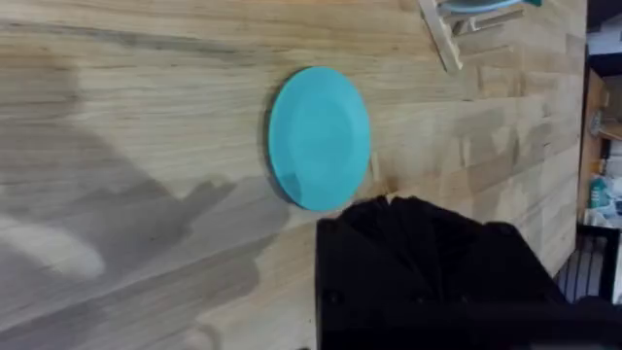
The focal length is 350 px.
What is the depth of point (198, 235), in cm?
22.6
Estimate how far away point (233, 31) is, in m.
0.234
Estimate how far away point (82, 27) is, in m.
0.177
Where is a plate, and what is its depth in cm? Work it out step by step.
Location: (320, 138)
Edge pixels: (317, 66), (317, 211)
Span in the image = 211 - 66 = 145 px
Actual span ≈ 11.5 cm
Distance from the camera = focal length * actual span / span in the image = 350 * 11.5 / 145 = 27.8 cm
